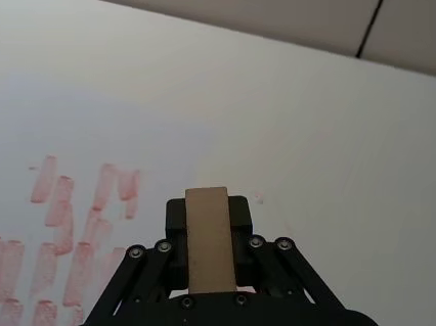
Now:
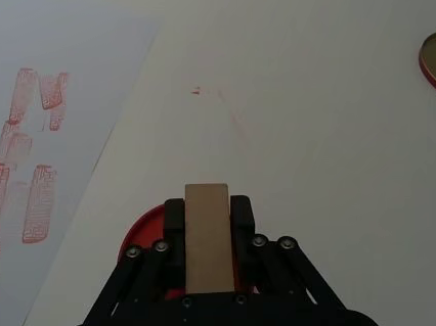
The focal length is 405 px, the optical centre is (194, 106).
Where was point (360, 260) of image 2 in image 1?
out of view
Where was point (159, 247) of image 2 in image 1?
on the gripper
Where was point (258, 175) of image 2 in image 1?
hidden
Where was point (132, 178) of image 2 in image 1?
hidden
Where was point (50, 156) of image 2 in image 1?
[130, 242]
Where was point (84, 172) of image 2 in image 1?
hidden
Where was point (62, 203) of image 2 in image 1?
hidden
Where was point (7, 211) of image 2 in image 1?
[93, 285]
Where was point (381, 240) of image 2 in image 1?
out of view
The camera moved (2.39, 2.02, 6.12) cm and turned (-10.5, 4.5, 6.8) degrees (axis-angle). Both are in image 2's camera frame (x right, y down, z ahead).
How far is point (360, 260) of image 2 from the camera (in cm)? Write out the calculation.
In image 1: out of view, so can't triangulate
Depth ~ 20.8 cm
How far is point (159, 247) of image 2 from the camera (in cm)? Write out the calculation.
In image 1: it moves with the camera, so can't triangulate
Depth ~ 14.9 cm
